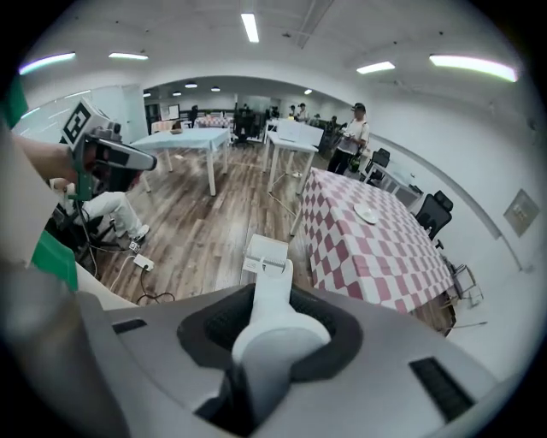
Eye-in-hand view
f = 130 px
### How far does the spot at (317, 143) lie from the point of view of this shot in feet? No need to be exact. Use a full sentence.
From the viewpoint of this photo, the spot at (317, 143) is 5 feet away.

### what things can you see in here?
there are tables, a checkered tablecloth, a white plate, office chairs, people, ceiling lights, cables and a power strip on a wood-look floor.

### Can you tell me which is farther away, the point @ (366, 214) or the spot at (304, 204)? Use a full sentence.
For the point @ (366, 214) versus the spot at (304, 204), the deeper object is the spot at (304, 204).

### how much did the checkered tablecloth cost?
i can't tell its price from a photo.

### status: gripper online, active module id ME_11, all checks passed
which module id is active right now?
ME_11

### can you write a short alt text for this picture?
fisheye view of a bright, white-walled room with tables, office chairs and a few people on a wood-look floor.

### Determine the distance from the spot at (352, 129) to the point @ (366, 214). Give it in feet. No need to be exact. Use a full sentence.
Measured point to point, the spot at (352, 129) and the point @ (366, 214) are 7 feet apart.

